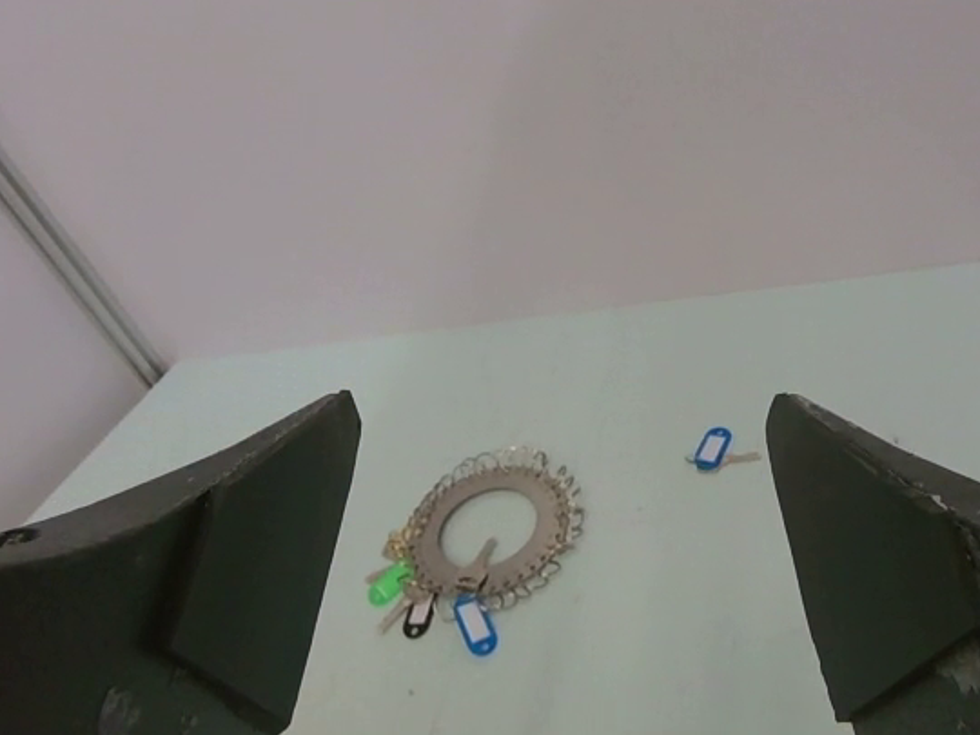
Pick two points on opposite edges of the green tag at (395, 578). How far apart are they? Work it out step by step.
Physical size ≈ 4.0 cm
Endpoints: (372, 602), (409, 565)
Size in pixels = √((409 − 372)² + (602 − 565)²) = 52 px
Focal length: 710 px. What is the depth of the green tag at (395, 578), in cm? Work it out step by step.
Depth = focal length × physical size / size in pixels = 710 × 4.0 / 52 = 54.6 cm
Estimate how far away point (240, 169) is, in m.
0.802
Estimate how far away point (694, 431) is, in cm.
63.1
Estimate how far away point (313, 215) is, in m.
0.820
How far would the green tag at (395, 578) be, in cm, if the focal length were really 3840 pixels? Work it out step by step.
Depth = focal length × physical size / size in pixels = 3840 × 4.0 / 52 = 295.4 cm
